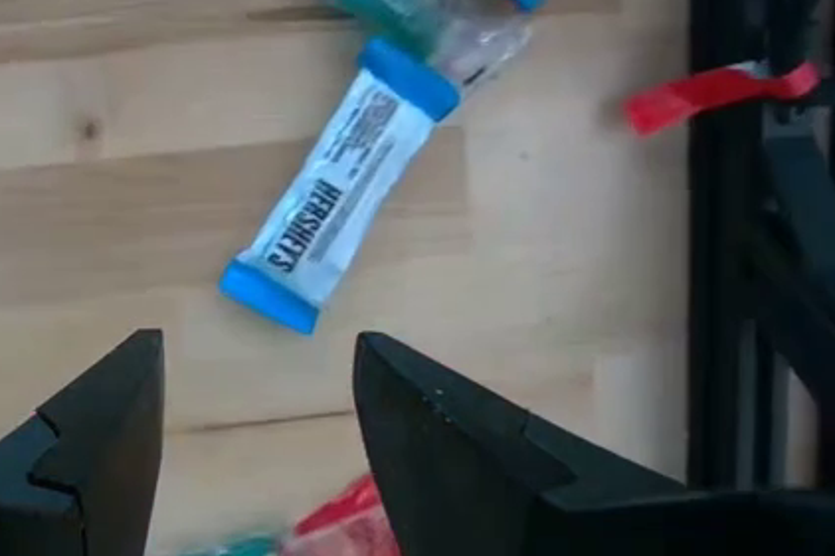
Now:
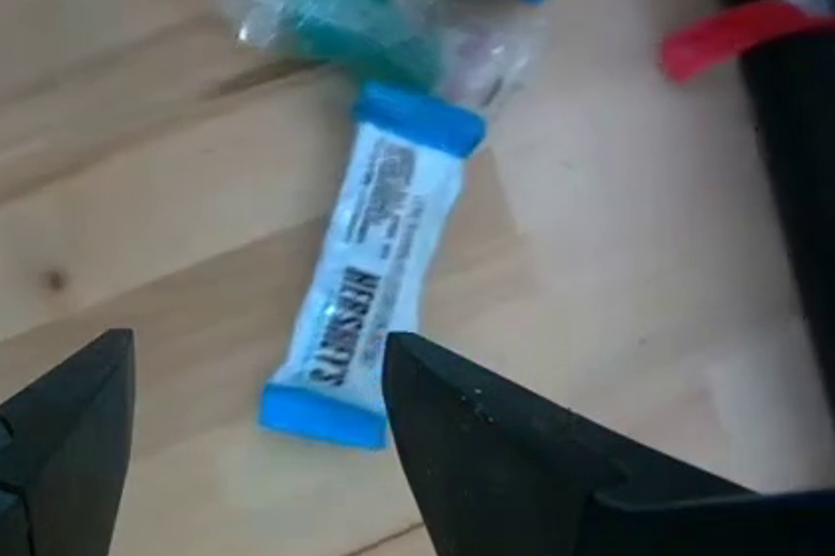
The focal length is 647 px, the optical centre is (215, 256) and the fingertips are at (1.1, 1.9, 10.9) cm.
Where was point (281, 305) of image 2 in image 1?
[259, 202]
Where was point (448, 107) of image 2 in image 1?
[435, 76]
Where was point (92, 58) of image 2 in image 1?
out of view
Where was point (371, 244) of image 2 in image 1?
[343, 165]
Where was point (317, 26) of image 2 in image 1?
out of view
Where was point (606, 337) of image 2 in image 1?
[517, 308]
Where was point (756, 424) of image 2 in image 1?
[624, 416]
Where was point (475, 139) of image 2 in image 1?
[450, 108]
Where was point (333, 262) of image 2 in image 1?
[310, 173]
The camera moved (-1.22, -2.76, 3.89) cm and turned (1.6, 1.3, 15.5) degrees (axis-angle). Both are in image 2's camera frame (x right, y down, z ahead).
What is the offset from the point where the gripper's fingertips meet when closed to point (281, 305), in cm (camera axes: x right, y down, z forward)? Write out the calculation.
Match in image 1: (259, 202)
Lens distortion: small
Corrected for the turn = (259, 202) rotated by (-1.6, -1.3, -15.5) degrees = (231, 212)
Parallax in y = 212 - 305 = -93 px
Pixels from centre = 212 - 256 = -44 px
Depth = (focal length × move down - pixels from centre × move ahead) / parallax = (647 × (-2.76) - (-44) × 3.89) / (-93) = (-1785.72 - (-171.16)) / (-93) = -1614.56 / (-93) = 17.4 cm
Right of the camera = (x - centre x) × depth / focal length = (281 - 215) × 17.4 / 647 = 1.8 cm
Down from the camera = (y - centre y) × depth / focal length = (305 - 256) × 17.4 / 647 = 1.3 cm
From the fingertips = (right, down, depth) - fingertips = (1.8, 1.3, 17.4) - (1.1, 1.9, 10.9) = (0.7, -0.6, 6.5) cm
Between the fingers? no
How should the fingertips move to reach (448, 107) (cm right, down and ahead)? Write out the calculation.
Match in image 1: (435, 76)
Lens distortion: small
Corrected for the turn = (435, 76) rotated by (-1.6, -1.3, -15.5) degrees = (364, 47)
Parallax in x = 364 - 448 = -84 px
Pixels from centre = 364 - 215 = 149 px
Depth = (focal length × move right - pixels from centre × move ahead) / parallax = (647 × (-1.22) - 149 × 3.89) / (-84) = (-789.34 - 579.61) / (-84) = -1368.95 / (-84) = 16.3 cm
Right of the camera = (x - centre x) × depth / focal length = (448 - 215) × 16.3 / 647 = 5.9 cm
Down from the camera = (y - centre y) × depth / focal length = (107 - 256) × 16.3 / 647 = -3.8 cm
From the fingertips = (right, down, depth) - fingertips = (5.9, -3.8, 16.3) - (1.1, 1.9, 10.9) = (4.8, -5.7, 5.4) cm
Between the fingers? no
